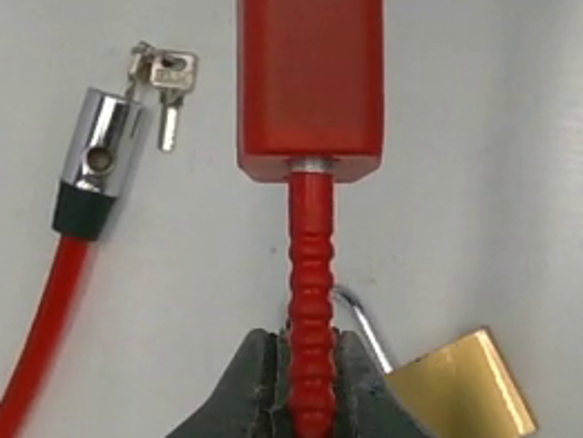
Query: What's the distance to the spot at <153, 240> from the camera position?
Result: I'd say 36.6 centimeters.
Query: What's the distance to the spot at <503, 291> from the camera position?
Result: I'd say 31.0 centimeters.
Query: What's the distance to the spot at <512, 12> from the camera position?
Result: I'd say 31.3 centimeters.
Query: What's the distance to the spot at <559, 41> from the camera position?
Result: I'd say 30.6 centimeters.
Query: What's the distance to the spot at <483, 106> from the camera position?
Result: I'd say 31.6 centimeters.
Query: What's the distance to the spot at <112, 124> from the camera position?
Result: I'd say 35.4 centimeters.
